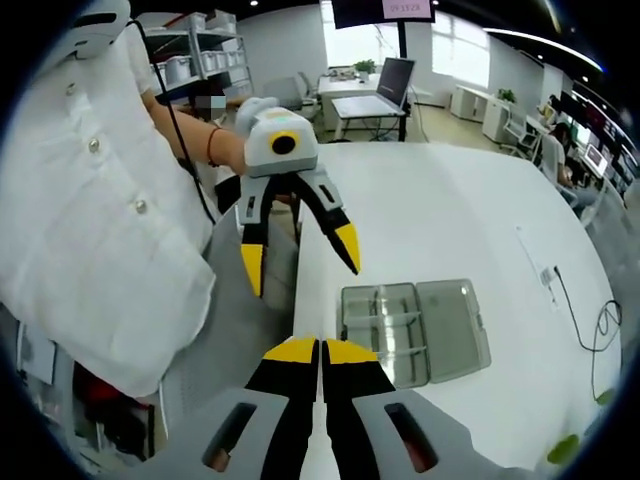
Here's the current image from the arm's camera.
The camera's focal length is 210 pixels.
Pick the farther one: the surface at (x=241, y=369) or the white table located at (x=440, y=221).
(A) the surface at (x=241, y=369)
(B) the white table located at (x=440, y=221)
B
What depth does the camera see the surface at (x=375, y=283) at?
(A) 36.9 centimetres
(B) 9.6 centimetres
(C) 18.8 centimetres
A
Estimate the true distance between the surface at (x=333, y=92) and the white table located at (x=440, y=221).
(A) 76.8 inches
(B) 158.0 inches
A
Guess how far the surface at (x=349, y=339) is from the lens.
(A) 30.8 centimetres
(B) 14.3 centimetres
A
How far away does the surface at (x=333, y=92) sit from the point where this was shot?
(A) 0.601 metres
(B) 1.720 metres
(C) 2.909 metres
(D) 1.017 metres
B
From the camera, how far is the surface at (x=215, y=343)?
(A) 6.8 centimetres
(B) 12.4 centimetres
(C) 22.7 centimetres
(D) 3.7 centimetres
C
